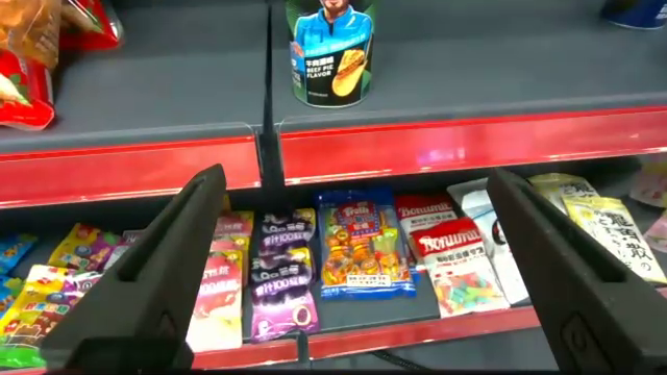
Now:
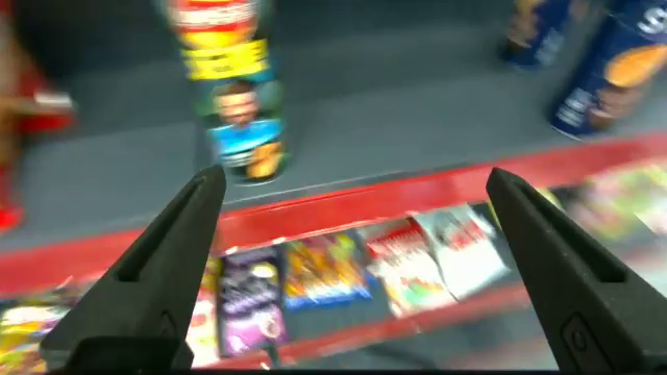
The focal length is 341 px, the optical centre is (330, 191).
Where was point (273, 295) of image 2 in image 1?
[306, 280]
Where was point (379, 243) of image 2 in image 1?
[429, 237]
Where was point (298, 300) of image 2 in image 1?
[334, 287]
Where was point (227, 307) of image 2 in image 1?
[256, 289]
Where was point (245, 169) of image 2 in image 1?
[325, 81]
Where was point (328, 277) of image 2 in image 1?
[368, 266]
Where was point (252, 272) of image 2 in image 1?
[284, 253]
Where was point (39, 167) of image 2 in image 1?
[83, 78]
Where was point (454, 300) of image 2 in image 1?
[509, 308]
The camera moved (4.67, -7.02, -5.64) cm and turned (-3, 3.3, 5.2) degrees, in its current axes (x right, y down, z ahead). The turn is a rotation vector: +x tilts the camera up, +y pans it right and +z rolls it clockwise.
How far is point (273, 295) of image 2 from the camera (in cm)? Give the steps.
Same point in image 1: (306, 280)
Lens distortion: small
With the camera's turn undone = (306, 280) rotated by (3, -3.3, -5.2) degrees = (294, 264)
Shift in y = 264 − 295 = -31 px
Pixels from centre = 264 − 191 = 73 px
Depth = (focal length × move down − pixels from centre × move ahead) / shift = (341 × (-7.02) − 73 × (-5.64)) / (-31) = (-2393.82 − (-411.72)) / (-31) = -1982.1 / (-31) = 63.9 cm
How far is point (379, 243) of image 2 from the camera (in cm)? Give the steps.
Same point in image 1: (429, 237)
Lens distortion: small
With the camera's turn undone = (429, 237) rotated by (3, -3.3, -5.2) degrees = (410, 210)
Shift in y = 210 − 243 = -33 px
Pixels from centre = 210 − 191 = 19 px
Depth = (focal length × move down − pixels from centre × move ahead) / shift = (341 × (-7.02) − 19 × (-5.64)) / (-33) = (-2393.82 − (-107.16)) / (-33) = -2286.66 / (-33) = 69.3 cm
